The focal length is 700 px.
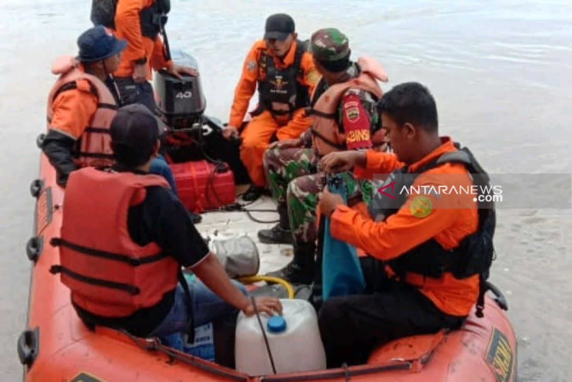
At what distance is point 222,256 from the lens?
278 cm

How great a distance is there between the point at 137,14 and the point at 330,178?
7.68ft

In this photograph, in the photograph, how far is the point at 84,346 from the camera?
2061mm

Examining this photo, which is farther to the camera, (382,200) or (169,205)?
(382,200)

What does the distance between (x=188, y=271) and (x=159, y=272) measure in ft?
2.20

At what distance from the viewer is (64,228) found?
198 cm

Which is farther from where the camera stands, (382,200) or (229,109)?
(229,109)

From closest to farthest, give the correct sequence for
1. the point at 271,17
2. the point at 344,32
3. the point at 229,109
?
the point at 271,17 → the point at 229,109 → the point at 344,32

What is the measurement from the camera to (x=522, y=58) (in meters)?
8.25

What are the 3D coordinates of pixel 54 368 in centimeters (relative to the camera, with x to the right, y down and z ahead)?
(-68, 52, 204)

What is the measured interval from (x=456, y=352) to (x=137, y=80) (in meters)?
2.92

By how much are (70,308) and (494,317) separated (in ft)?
4.54

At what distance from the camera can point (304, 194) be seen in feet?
9.81

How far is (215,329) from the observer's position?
7.59ft

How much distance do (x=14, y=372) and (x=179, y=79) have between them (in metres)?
1.93

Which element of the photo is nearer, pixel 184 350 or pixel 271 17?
pixel 184 350

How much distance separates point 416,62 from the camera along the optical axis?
805 cm

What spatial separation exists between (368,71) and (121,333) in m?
1.63

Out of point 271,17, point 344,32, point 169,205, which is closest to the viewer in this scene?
point 169,205

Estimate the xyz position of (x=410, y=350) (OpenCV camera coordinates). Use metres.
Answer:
(0.37, 0.47, 2.07)

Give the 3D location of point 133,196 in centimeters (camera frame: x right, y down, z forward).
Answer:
(-40, 1, 184)

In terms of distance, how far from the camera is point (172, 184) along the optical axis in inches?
114

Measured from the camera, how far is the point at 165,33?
457cm
